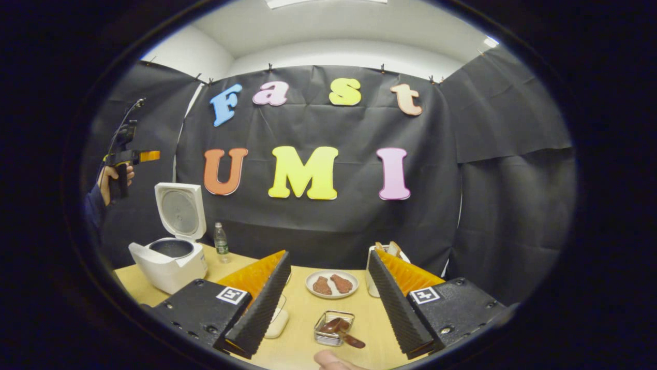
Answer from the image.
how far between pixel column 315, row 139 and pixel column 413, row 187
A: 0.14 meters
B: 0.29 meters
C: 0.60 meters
C

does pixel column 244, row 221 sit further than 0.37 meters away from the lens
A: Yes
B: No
A

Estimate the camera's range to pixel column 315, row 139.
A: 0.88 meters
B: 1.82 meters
A

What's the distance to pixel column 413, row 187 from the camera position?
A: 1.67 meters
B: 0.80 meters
B

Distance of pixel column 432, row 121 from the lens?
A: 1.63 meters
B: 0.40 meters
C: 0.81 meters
C

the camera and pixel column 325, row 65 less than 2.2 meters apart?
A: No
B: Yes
B

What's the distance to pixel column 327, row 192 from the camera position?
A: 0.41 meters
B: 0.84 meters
B

